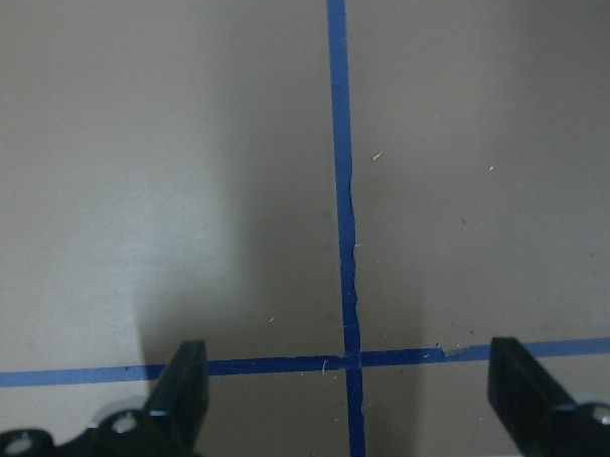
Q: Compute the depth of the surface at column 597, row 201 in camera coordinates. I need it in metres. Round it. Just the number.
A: 0.27
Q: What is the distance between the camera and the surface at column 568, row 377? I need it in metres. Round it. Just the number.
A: 0.29
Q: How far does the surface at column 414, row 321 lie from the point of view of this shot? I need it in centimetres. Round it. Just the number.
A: 28
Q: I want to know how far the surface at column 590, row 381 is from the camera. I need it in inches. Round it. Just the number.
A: 11
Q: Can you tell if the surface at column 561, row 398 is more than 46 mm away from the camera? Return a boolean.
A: true
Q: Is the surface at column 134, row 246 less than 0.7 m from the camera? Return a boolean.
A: true
